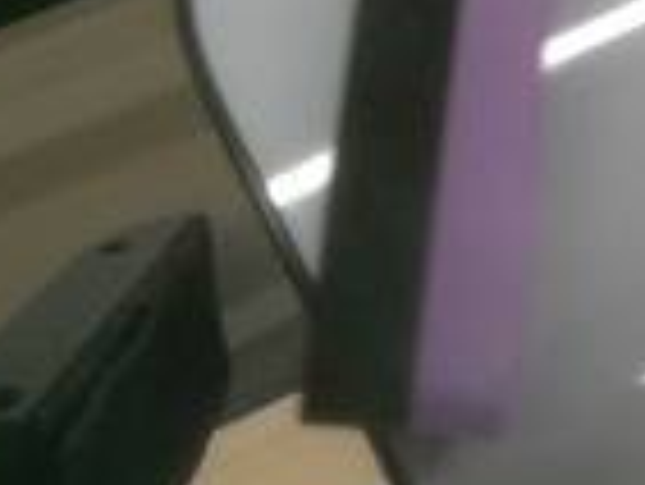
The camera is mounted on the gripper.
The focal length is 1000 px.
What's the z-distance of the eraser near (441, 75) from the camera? 6 in
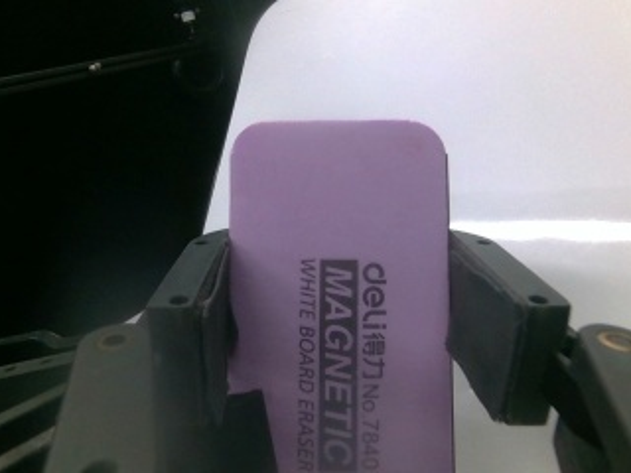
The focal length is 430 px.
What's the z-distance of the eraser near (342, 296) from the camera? 3 in
